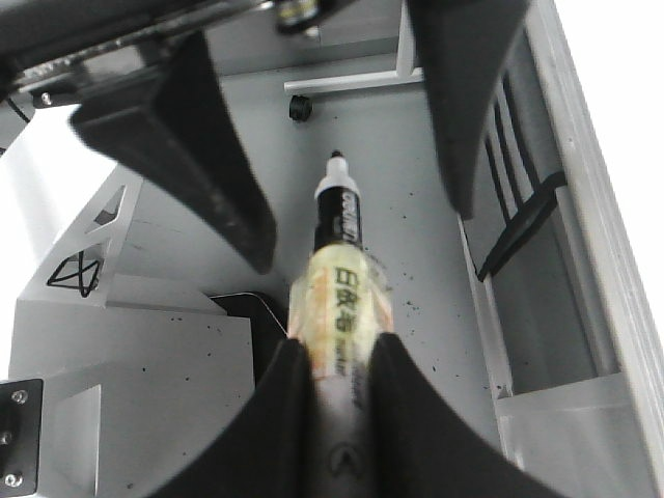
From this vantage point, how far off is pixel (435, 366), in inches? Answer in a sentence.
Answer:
Pixel (435, 366) is at a depth of 41.2 inches.
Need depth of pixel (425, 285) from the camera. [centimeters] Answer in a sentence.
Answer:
Pixel (425, 285) lies at roughly 110.7 centimeters from the camera.
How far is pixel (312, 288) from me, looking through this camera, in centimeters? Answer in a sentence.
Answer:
From where the picture was taken, pixel (312, 288) is about 12.4 centimeters away.
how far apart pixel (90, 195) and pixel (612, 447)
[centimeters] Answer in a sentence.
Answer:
From pixel (90, 195) to pixel (612, 447) it is 45.0 centimeters.
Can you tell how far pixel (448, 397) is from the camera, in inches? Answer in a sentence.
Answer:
The range from the camera to pixel (448, 397) is 40.3 inches.
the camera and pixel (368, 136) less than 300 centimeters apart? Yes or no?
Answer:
Yes.
